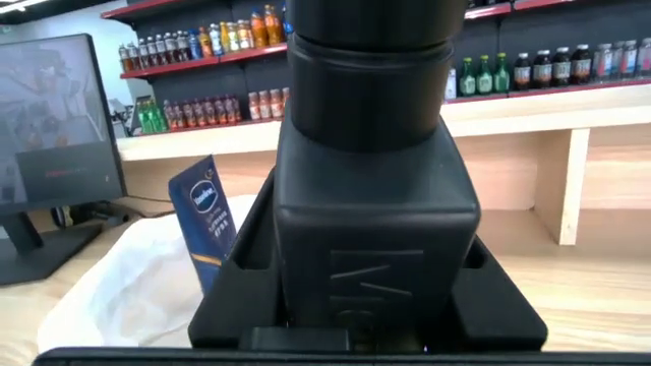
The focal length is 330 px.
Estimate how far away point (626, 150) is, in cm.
42.8
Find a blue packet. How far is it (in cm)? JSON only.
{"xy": [197, 196], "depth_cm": 31.5}
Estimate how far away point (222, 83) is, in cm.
204.7
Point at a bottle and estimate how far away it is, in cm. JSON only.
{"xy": [561, 64], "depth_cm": 144.8}
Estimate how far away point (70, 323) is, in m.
0.281
